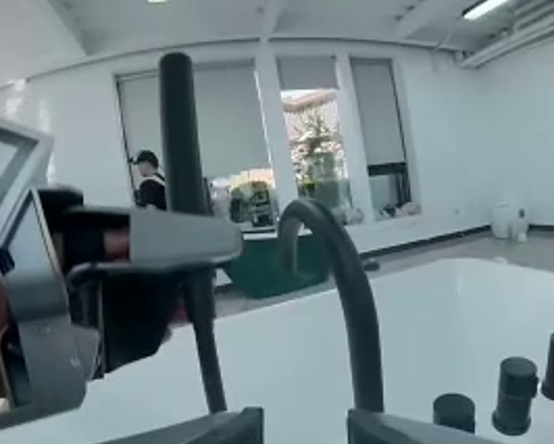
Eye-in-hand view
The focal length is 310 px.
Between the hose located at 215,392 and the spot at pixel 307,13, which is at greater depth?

The spot at pixel 307,13

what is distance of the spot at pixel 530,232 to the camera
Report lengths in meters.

~3.418 m

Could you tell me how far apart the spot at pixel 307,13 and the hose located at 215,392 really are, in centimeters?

~380.0 cm

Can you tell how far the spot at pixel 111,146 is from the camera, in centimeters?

~310.7 cm

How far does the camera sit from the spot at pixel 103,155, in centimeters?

~308.9 cm

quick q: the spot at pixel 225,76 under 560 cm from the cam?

Yes

